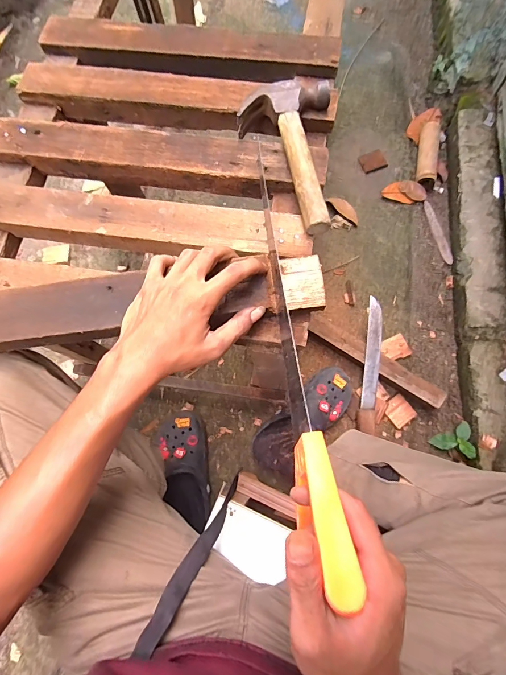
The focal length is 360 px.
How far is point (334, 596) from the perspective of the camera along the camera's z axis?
0.197 m

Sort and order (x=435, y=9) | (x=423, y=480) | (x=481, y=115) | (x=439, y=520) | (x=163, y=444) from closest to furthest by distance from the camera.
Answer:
1. (x=439, y=520)
2. (x=423, y=480)
3. (x=163, y=444)
4. (x=481, y=115)
5. (x=435, y=9)

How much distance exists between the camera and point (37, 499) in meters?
0.290

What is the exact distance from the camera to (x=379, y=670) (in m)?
0.205

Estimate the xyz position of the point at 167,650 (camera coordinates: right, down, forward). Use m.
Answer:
(-0.083, 0.304, 0.347)

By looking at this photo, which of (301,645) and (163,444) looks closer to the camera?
(301,645)

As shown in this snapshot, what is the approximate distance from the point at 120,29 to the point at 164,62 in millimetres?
71

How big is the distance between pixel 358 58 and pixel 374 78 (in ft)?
0.305

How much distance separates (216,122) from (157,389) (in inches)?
21.69

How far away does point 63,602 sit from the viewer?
0.366m

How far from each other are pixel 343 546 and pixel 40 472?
0.244 m

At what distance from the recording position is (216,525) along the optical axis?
478 millimetres

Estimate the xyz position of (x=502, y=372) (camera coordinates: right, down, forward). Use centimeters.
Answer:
(52.3, 7.3, 74.7)

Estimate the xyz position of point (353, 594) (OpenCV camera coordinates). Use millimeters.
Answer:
(56, 142, 197)

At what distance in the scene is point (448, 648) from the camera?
0.378 m

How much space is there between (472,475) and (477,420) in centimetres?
26.8

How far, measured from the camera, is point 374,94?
1.051 metres

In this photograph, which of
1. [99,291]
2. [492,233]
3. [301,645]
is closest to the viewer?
[301,645]

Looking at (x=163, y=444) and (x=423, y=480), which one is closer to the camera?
(x=423, y=480)

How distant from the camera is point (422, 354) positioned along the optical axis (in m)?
0.825

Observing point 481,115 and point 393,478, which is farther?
point 481,115

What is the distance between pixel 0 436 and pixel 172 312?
0.773 ft

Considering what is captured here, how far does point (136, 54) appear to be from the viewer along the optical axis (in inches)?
21.99
